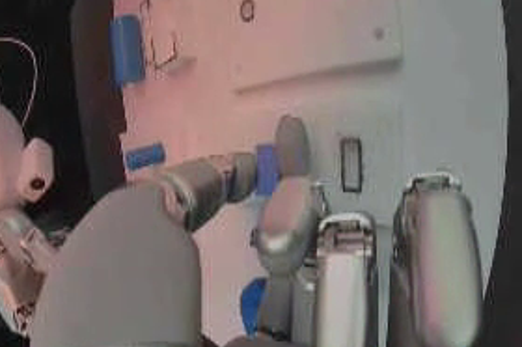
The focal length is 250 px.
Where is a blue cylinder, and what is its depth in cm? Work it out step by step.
Position in the image: (125, 34)
Endpoints: (124, 15), (129, 82)
Size in pixels = √((129 - 124)² + (82 - 15)²) = 67 px
Real size ≈ 6.3 cm
Distance from the camera = focal length × real size / size in pixels = 250 × 6.3 / 67 = 23.5 cm
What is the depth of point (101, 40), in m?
0.36
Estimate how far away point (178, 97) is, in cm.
22.6
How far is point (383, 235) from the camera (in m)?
0.12
